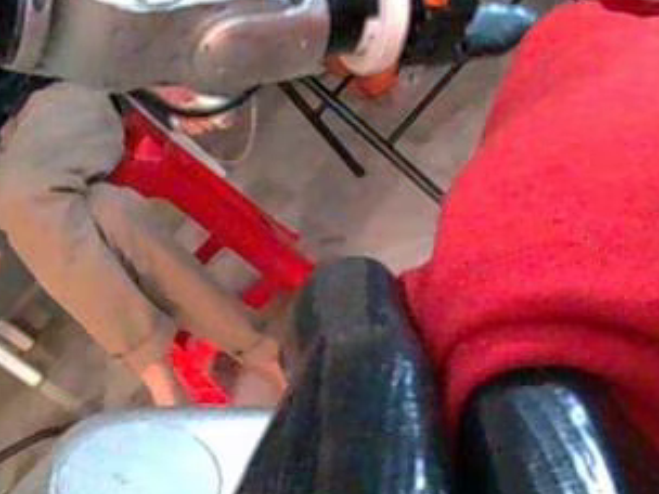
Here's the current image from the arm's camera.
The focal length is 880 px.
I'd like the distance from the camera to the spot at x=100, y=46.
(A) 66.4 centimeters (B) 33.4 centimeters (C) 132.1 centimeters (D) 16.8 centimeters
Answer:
(B)
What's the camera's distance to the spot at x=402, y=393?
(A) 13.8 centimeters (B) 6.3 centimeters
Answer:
(B)
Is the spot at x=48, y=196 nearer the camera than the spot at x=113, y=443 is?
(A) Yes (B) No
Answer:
(B)
